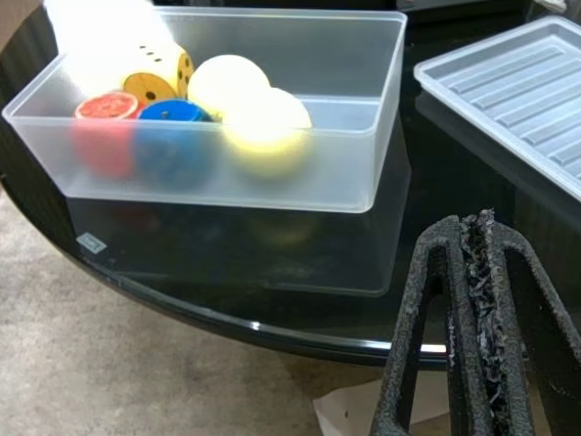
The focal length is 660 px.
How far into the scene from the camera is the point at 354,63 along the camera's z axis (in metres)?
0.560

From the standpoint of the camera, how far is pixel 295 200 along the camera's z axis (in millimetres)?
476

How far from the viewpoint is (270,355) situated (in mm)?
899

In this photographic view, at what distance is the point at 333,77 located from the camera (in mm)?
571

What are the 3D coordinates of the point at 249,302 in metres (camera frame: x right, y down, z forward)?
(-0.024, 0.052, 0.425)

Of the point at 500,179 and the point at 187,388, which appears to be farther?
the point at 187,388

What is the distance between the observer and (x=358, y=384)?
2.746 feet

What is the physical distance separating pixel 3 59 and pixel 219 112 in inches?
12.33

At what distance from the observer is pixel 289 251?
457 mm

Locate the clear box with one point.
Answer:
(324, 155)

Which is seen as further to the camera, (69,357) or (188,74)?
(69,357)

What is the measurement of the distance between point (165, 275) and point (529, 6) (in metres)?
0.460

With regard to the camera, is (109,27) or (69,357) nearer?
(109,27)

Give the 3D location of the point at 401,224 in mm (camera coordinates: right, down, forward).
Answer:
(78, 4, 460)

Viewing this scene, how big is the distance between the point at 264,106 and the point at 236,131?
41mm

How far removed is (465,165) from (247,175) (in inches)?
6.48

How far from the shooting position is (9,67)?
705mm

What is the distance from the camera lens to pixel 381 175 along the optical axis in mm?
505
